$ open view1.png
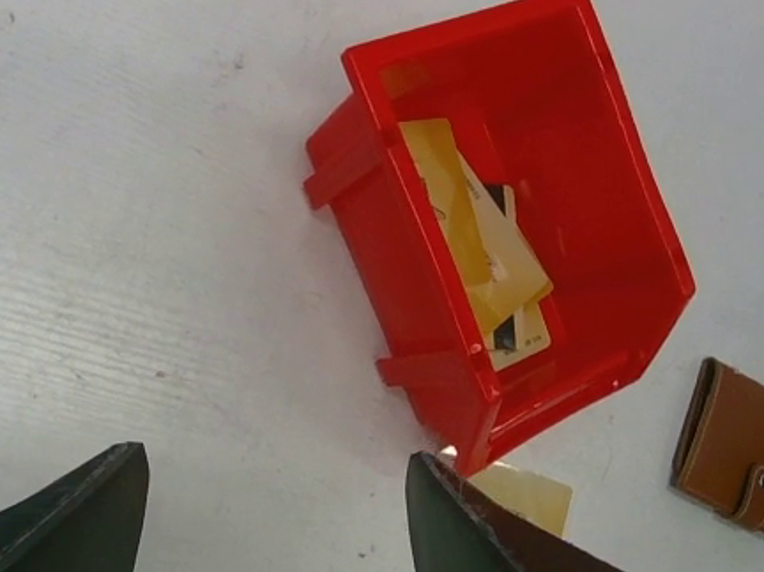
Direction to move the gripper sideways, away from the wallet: left.
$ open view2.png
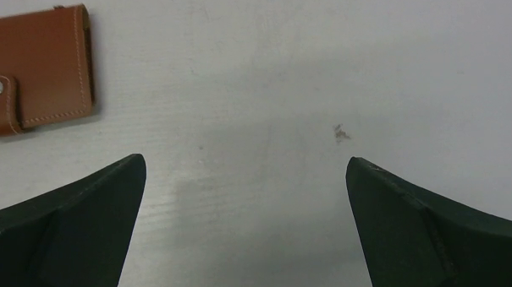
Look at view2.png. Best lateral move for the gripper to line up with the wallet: left.
